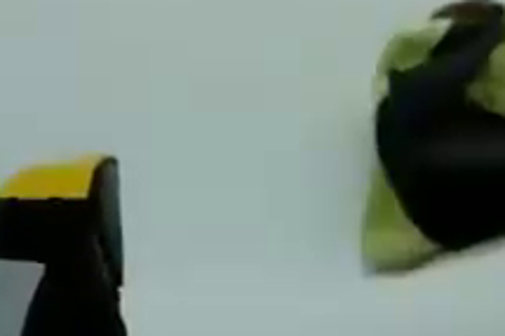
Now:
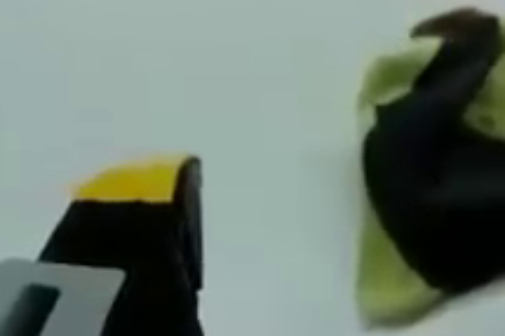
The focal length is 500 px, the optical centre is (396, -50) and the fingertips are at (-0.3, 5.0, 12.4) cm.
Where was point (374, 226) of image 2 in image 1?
[382, 184]
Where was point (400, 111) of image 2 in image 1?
[410, 82]
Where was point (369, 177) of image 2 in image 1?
[380, 140]
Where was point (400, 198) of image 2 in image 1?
[407, 160]
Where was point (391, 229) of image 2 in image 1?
[397, 187]
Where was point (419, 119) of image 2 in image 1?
[427, 90]
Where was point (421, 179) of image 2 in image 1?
[427, 144]
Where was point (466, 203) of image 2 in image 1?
[466, 168]
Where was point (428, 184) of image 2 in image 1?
[433, 149]
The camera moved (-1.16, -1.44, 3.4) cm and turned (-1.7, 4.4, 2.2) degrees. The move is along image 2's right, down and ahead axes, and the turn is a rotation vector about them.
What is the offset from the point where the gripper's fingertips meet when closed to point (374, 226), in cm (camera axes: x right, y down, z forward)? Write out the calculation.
Match in image 1: (382, 184)
Lens distortion: too large to triangulate
Depth by eye: about 21.5 cm
Right of the camera: about -1.1 cm
Down from the camera: about 13.3 cm
From the fingertips = (right, down, depth) - fingertips = (-1.1, 13.3, 21.5) - (-0.3, 5.0, 12.4) = (-0.8, 8.3, 9.1) cm
Between the fingers? no
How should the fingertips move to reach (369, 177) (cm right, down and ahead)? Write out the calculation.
Match in image 1: (380, 140)
Lens distortion: too large to triangulate
Depth by eye: about 19.9 cm
Right of the camera: about -1.2 cm
Down from the camera: about 9.7 cm
From the fingertips = (right, down, depth) - fingertips = (-1.2, 9.7, 19.9) - (-0.3, 5.0, 12.4) = (-0.9, 4.7, 7.5) cm
Between the fingers? no
